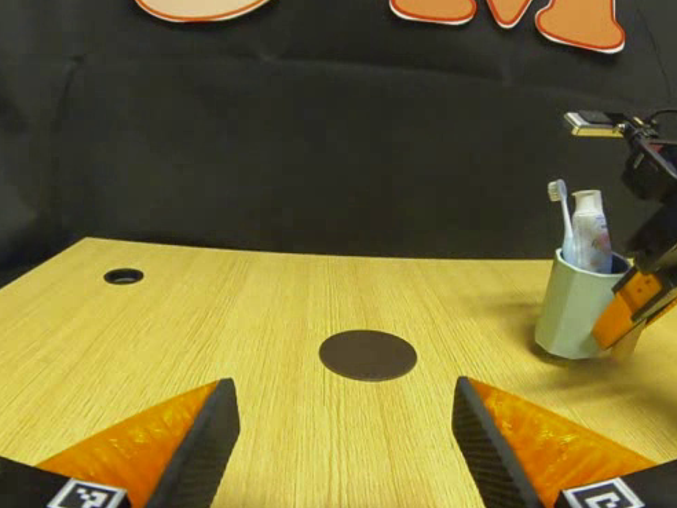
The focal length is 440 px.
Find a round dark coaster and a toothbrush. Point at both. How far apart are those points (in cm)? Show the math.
Round dark coaster: pixel (369, 357), depth ≈ 42.2 cm
Toothbrush: pixel (571, 254), depth ≈ 40.4 cm
Offset in the image plane ≈ 23.7 cm
Depth offset = 42.2 - 40.4 = 1.8 cm
Straight-line distance = √(offset in the image plane² + depth offset²) = √(23.7² + 1.8²) = 23.8 cm
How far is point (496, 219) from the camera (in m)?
0.68
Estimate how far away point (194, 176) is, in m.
0.65
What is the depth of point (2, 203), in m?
0.55
